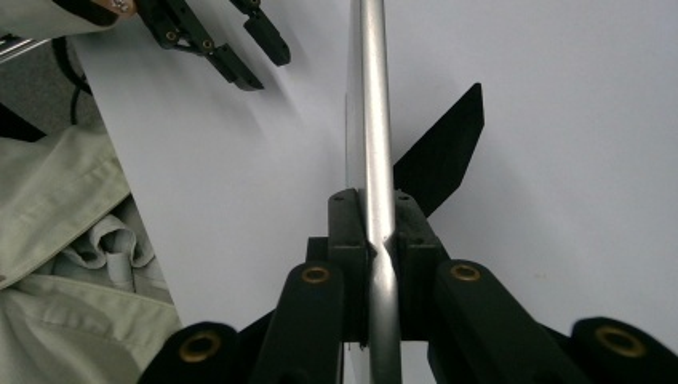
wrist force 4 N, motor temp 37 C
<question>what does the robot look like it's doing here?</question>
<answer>gripping a thin silvery object</answer>
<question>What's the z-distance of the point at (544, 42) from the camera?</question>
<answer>around 11.4 inches</answer>
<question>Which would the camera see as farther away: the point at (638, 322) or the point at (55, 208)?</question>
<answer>the point at (55, 208)</answer>
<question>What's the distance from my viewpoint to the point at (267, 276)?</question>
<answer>around 10.6 inches</answer>
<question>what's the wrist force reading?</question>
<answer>4 N</answer>
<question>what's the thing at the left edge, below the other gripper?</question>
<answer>pale greenish fabric, maybe clothing</answer>
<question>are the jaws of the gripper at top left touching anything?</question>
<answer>No, its visible jaws are apart with nothing between them.</answer>
